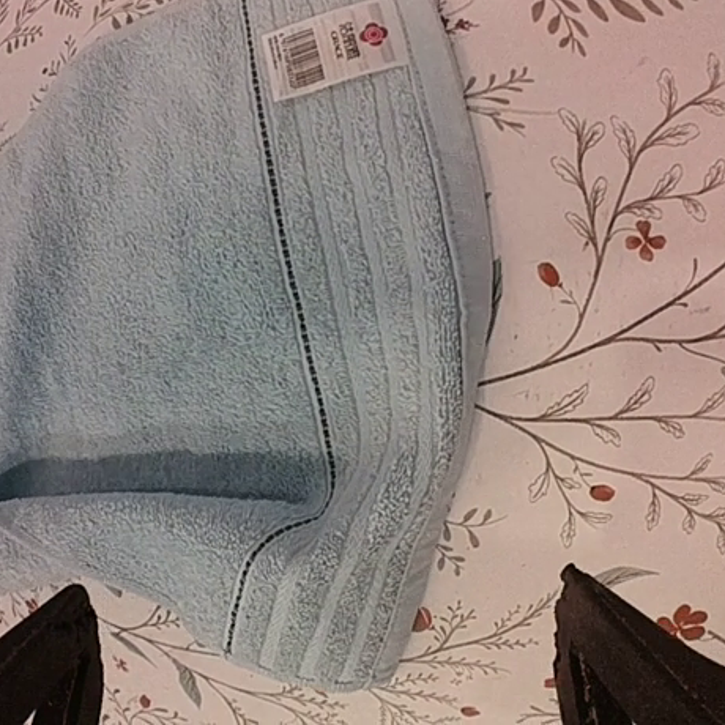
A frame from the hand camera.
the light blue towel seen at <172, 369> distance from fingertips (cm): 13.0
